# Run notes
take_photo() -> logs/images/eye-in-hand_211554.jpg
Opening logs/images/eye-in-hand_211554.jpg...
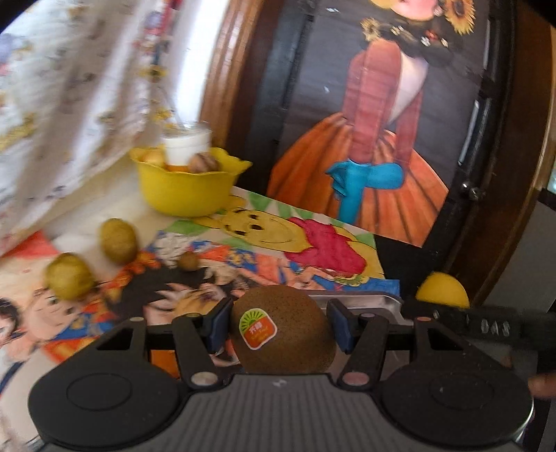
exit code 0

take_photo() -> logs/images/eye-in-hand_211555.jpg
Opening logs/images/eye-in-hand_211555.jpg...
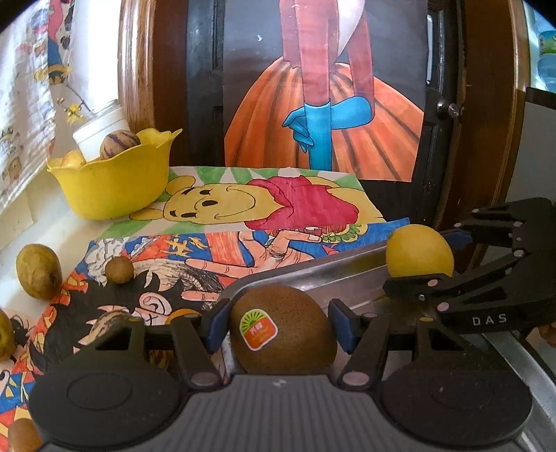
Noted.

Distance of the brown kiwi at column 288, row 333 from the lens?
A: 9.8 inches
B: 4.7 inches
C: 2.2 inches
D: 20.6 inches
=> B
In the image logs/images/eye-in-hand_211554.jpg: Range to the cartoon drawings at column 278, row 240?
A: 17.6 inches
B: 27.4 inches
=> A
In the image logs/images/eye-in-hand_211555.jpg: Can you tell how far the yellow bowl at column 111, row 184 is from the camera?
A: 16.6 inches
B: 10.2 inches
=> B
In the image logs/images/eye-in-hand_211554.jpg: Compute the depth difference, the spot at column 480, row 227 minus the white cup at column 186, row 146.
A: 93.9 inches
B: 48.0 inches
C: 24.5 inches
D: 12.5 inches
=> D
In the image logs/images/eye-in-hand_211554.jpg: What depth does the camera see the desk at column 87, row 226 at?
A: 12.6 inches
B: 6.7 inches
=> A
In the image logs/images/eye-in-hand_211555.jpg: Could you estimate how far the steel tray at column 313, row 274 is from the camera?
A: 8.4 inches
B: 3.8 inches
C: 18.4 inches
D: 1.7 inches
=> A
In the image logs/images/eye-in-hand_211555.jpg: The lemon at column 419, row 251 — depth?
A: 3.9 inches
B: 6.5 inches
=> B
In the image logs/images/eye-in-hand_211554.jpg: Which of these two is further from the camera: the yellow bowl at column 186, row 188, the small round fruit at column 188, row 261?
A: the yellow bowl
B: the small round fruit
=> A
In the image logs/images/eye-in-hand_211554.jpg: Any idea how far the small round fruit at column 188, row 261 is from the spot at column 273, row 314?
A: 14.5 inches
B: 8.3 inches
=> B
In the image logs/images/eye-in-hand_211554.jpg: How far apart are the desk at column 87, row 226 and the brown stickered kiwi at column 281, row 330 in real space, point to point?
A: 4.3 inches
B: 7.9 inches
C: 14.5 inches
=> C
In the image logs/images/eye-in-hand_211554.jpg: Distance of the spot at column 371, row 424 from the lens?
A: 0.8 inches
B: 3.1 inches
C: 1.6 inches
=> C
